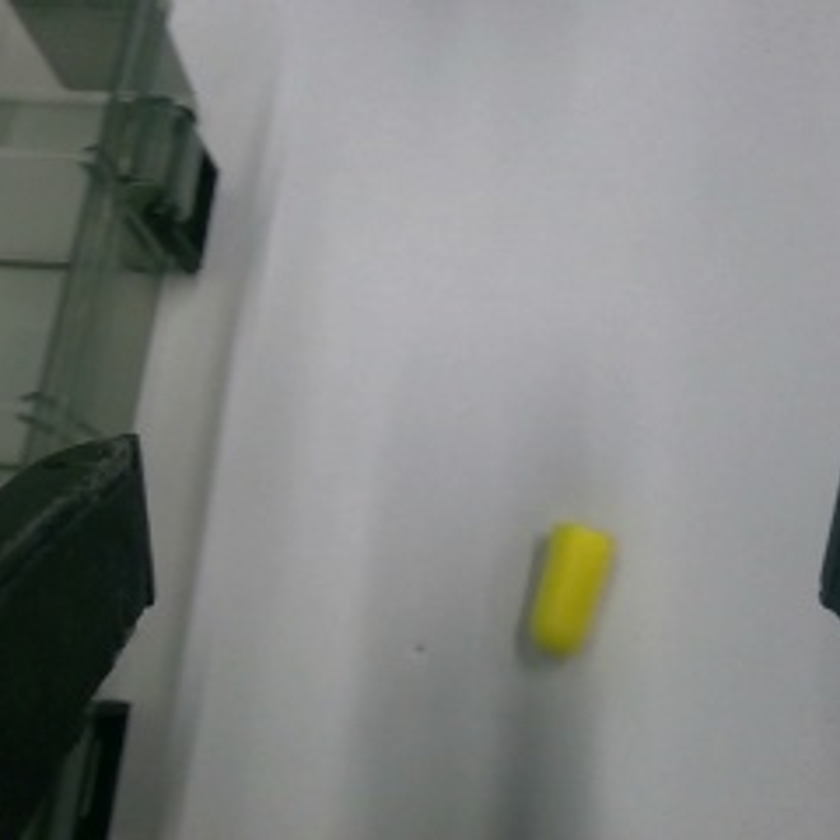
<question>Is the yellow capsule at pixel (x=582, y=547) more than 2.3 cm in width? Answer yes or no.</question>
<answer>No.</answer>
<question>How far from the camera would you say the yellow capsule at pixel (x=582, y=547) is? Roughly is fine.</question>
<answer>The camera is 15 cm from the yellow capsule at pixel (x=582, y=547).</answer>
